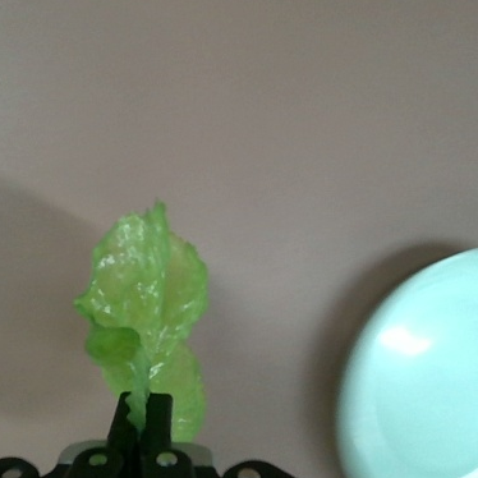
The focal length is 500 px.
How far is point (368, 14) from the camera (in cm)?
31.9
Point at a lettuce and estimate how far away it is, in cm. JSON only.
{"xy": [143, 299], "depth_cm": 17.4}
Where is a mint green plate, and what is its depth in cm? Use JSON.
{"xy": [459, 417], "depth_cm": 34.6}
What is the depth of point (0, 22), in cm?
26.5
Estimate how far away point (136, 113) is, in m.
0.286
